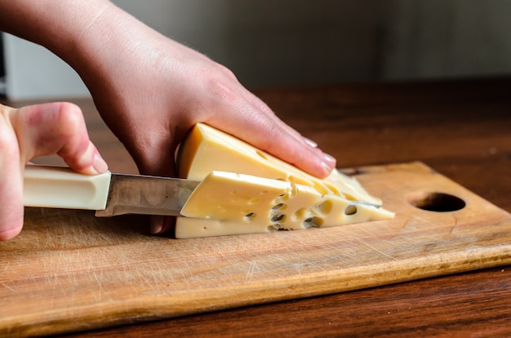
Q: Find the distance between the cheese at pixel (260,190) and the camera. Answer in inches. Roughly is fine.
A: I'd say 23 in.
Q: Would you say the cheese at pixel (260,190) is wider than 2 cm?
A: yes
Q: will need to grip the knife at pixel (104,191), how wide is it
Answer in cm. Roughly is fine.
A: Around 3 cm, I'd say.
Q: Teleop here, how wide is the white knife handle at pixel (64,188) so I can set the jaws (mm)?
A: Somewhere near 24 mm.
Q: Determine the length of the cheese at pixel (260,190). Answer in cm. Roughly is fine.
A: Maybe 14 cm.
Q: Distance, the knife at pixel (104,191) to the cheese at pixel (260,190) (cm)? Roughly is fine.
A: Approximately 10 cm.
